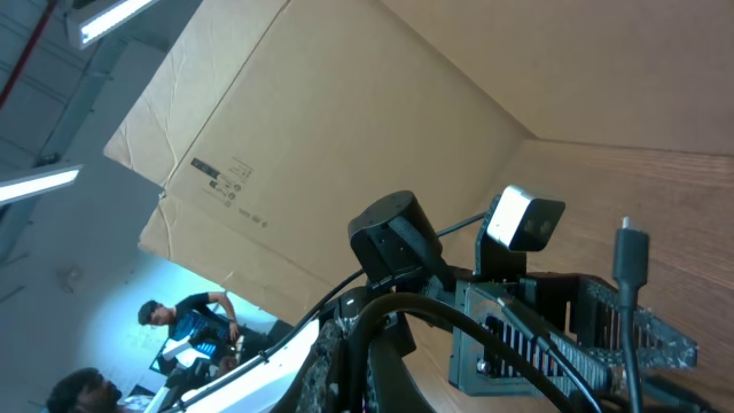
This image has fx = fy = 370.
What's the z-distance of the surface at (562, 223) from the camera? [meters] 0.7
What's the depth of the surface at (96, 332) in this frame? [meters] 3.6
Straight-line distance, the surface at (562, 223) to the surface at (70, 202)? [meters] 4.1
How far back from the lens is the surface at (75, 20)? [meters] 2.3
